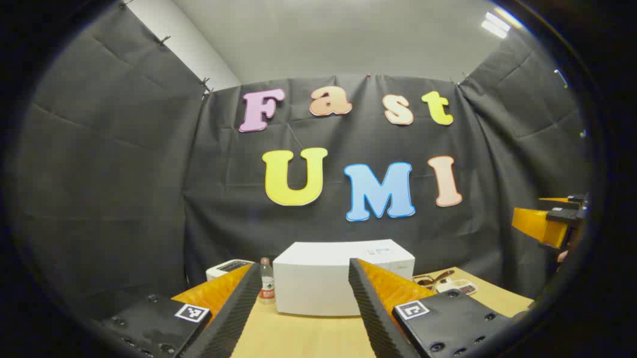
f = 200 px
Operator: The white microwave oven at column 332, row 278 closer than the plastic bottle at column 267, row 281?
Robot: Yes.
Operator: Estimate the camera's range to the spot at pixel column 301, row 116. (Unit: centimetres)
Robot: 111.6 cm.
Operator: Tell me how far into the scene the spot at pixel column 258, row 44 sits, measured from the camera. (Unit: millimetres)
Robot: 1922 mm.
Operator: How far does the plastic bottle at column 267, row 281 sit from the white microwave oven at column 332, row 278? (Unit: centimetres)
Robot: 29.1 cm.
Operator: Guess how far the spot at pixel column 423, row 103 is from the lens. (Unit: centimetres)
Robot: 109.5 cm.
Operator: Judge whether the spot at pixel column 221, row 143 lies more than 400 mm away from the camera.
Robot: Yes.
